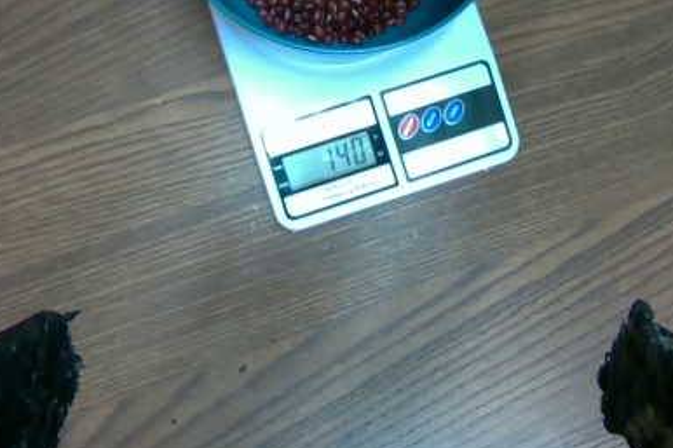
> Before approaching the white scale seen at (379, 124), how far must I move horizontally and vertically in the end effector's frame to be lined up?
You'd move 0.6 in right and 2.5 in down.
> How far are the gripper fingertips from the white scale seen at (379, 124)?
Close to 9.7 in.
